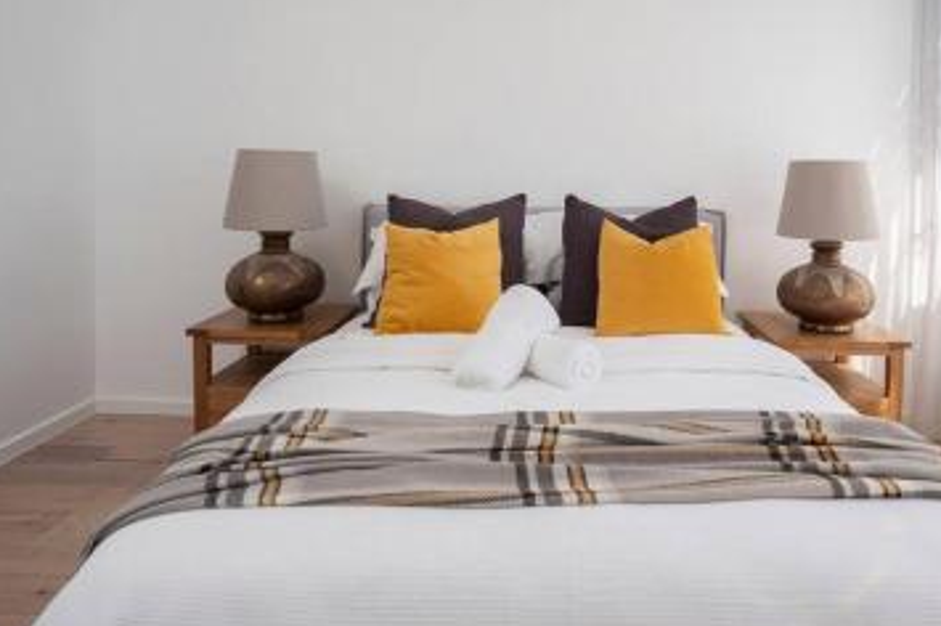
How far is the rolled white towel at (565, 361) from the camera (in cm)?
232.2
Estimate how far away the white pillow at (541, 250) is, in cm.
348.4
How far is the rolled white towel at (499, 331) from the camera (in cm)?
233.6
